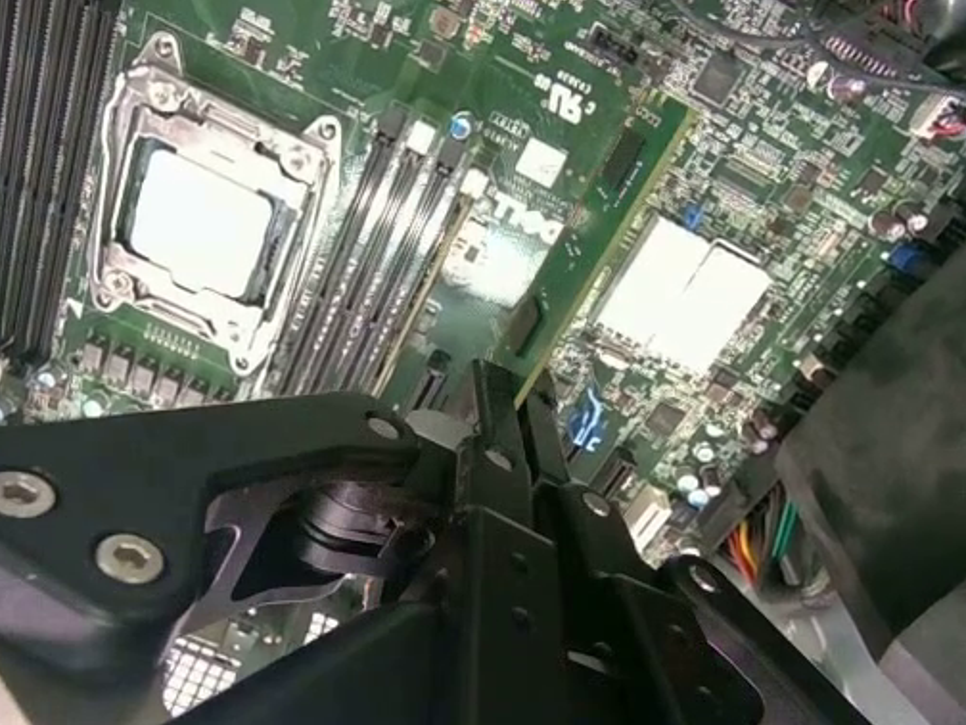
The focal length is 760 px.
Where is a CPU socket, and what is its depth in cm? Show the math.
Location: (213, 198)
Edge pixels: (101, 155), (313, 255)
Apparent size = sqrt((313 - 101)^2 + (255 - 155)^2) = 234 px
Real size ≈ 7.7 cm
Depth = focal length * real size / apparent size = 760 * 7.7 / 234 = 25.0 cm
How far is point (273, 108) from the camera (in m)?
0.244
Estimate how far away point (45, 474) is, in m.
0.074
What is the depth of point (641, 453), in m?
0.300
